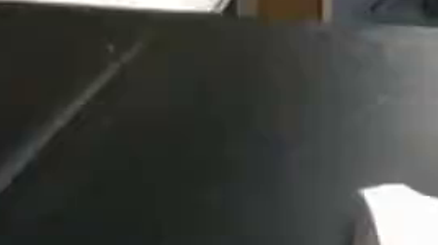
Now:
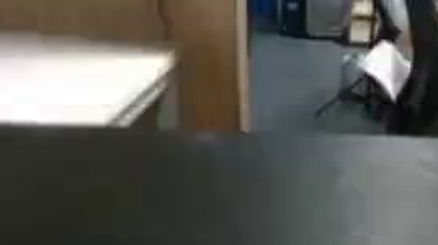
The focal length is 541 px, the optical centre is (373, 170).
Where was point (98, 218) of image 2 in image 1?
[240, 105]
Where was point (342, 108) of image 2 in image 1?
[397, 3]
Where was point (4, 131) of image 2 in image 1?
[120, 15]
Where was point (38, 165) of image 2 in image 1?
[165, 51]
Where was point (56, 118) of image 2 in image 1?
[161, 3]
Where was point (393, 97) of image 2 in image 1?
out of view
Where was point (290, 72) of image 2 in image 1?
out of view
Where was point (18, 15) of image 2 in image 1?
out of view
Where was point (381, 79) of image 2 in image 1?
out of view
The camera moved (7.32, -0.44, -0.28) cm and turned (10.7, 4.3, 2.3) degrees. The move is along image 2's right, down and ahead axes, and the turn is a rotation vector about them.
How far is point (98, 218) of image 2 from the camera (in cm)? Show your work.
In image 1: (240, 105)
Lens distortion: small
With the camera's turn undone = (240, 105) rotated by (-10.7, -4.3, -2.3) degrees = (196, 212)
Shift in x = 196 - 98 = 98 px
Pixels from centre = 196 - 373 = -177 px
Depth = (focal length * move right - pixels from centre * move ahead) / shift = (541 * 7.32 - (-177) * (-0.28)) / 98 = (3960.12 - 49.56) / 98 = 3910.56 / 98 = 39.9 cm
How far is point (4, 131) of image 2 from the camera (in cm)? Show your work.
In image 1: (120, 15)
Lens distortion: too large to triangulate
Depth ≈ 53.6 cm
